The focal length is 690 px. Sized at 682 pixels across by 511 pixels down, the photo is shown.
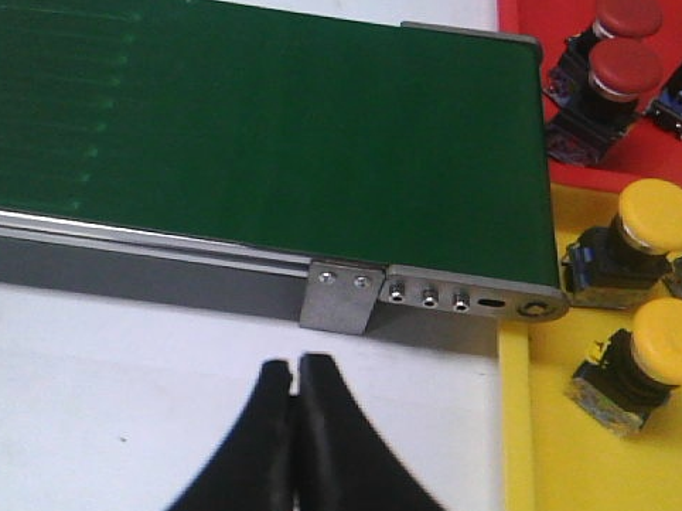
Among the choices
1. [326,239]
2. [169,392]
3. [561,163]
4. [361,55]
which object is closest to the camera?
[326,239]

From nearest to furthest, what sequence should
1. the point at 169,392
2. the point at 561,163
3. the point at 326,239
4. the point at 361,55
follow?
the point at 326,239, the point at 169,392, the point at 361,55, the point at 561,163

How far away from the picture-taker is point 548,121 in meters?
0.443

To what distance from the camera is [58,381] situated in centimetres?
32.8

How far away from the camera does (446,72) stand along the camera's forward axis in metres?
0.361

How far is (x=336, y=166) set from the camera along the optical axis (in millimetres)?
324

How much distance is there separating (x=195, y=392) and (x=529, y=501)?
15.6cm

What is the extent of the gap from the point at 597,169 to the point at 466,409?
179 millimetres

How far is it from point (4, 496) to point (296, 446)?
26.5 cm

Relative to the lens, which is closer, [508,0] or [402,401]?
[402,401]

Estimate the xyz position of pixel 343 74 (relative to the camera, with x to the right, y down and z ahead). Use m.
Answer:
(0.001, -0.092, 0.351)

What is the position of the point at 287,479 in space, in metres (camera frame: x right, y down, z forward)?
(-0.006, 0.026, 0.084)

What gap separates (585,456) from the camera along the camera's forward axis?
34.4 cm

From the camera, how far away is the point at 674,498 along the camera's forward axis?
0.339m

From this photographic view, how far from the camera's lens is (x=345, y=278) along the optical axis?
0.306 meters

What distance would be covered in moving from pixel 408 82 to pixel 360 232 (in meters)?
0.095

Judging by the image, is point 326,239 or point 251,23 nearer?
point 326,239

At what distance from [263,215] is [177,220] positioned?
0.123ft

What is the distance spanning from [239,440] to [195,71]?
0.284 metres

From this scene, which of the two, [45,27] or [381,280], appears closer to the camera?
[381,280]

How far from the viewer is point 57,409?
32.2cm

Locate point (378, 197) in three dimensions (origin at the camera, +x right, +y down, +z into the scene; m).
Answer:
(0.017, -0.026, 0.318)

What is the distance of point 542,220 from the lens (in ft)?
1.062
